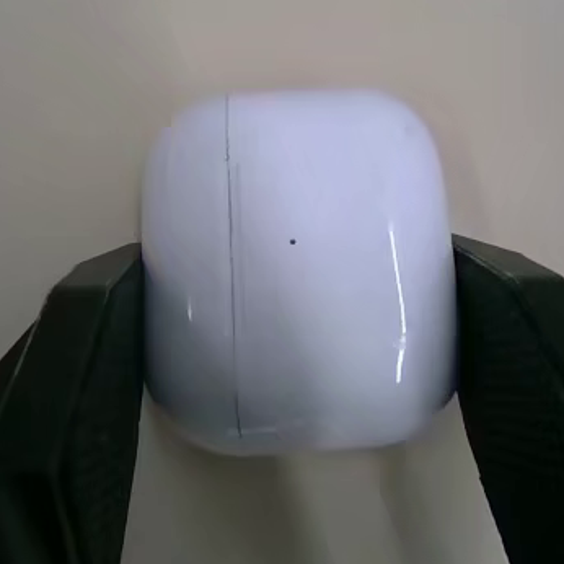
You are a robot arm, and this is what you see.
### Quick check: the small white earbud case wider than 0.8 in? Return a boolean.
True

